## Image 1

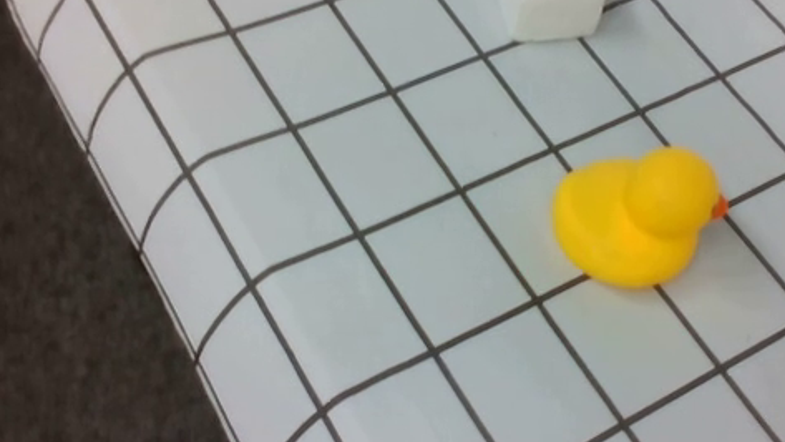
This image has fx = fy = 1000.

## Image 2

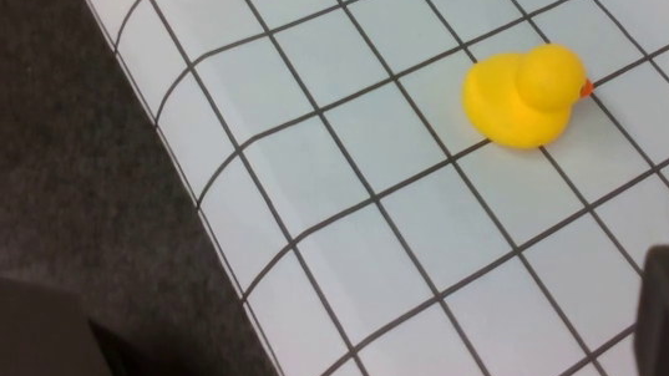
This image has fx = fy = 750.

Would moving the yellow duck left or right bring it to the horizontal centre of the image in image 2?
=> left
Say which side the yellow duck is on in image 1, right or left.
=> right
